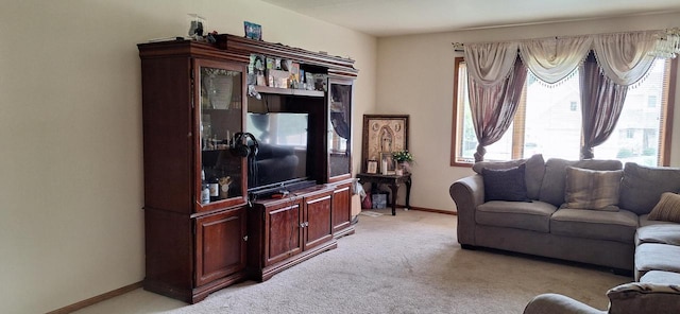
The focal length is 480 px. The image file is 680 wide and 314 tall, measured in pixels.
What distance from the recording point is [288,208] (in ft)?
13.4

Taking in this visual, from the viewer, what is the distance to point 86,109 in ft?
10.5

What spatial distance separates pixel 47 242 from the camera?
120 inches

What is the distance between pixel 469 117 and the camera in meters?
6.22

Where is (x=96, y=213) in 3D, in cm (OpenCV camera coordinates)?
(-168, 39, 331)

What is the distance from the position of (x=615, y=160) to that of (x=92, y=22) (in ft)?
15.5

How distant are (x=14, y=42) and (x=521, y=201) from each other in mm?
4316

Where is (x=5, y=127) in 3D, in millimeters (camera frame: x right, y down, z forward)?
(-1949, -170, 2803)

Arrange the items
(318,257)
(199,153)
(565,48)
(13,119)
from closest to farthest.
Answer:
(13,119) → (199,153) → (318,257) → (565,48)

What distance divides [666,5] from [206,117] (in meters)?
4.54

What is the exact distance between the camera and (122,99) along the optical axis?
3410 millimetres

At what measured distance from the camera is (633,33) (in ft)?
16.6

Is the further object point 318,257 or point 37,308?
point 318,257

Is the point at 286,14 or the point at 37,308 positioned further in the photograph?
the point at 286,14

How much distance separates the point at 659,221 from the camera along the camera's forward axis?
13.3 ft

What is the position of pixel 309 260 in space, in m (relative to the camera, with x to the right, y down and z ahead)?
(-0.27, 0.94, 4.34)

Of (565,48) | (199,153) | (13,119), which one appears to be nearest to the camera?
(13,119)

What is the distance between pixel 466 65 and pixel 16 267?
5.03 meters

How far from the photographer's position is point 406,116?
657cm

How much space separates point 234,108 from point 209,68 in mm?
391

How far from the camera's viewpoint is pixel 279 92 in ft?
13.7

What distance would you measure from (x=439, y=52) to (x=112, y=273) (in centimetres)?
463
